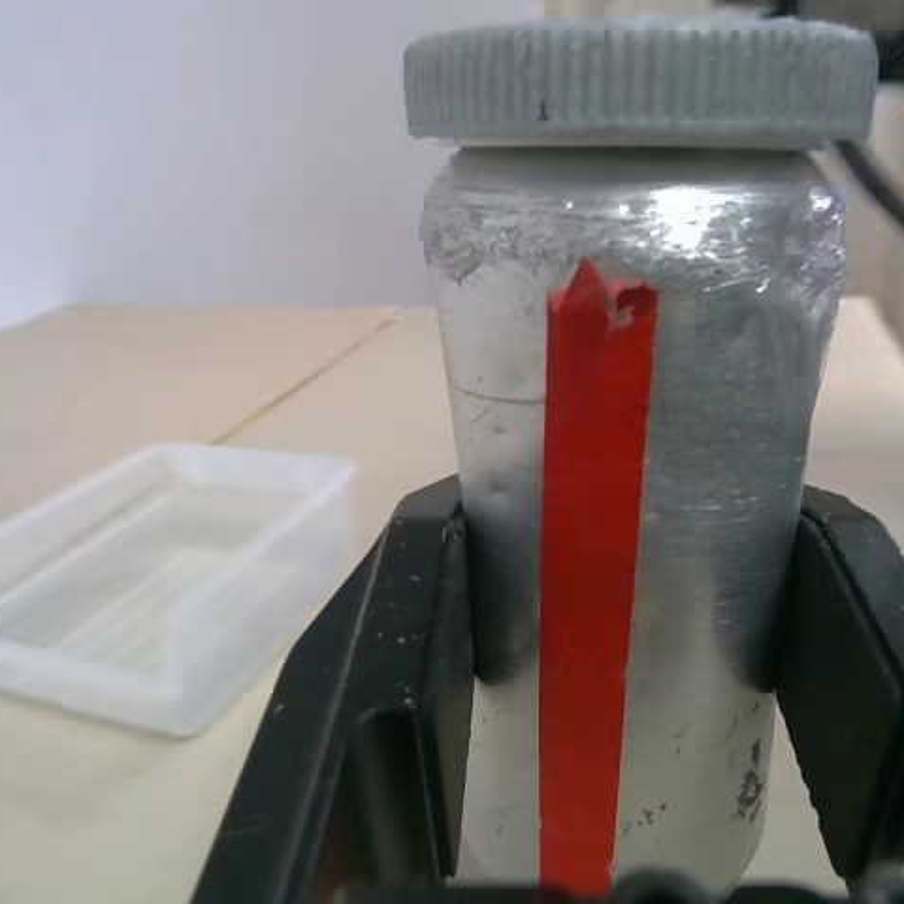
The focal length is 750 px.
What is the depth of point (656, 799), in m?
0.087
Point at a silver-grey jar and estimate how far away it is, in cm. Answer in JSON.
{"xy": [628, 567], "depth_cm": 7.1}
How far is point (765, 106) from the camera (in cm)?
6.1
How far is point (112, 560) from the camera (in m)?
0.293
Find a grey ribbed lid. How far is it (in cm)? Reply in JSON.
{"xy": [641, 87], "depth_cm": 5.9}
